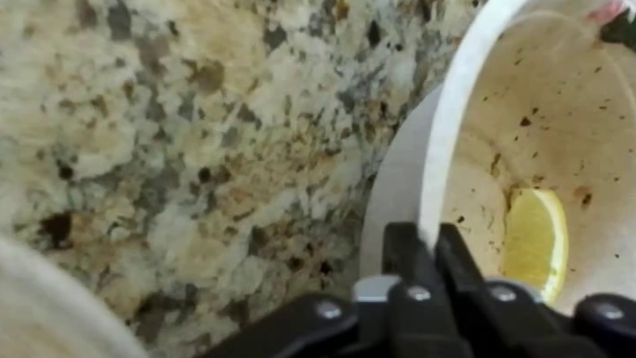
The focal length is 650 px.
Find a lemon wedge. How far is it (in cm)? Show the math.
Location: (537, 241)
Opposite edges: (504, 242), (567, 247)
Size in pixels = √((567 − 504)² + (247 − 242)²) = 63 px
True size ≈ 2.5 cm
Depth = focal length × true size ÷ size in pixels = 650 × 2.5 ÷ 63 = 25.8 cm
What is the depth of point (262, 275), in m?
0.220
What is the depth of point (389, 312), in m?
0.123
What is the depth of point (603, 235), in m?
0.265
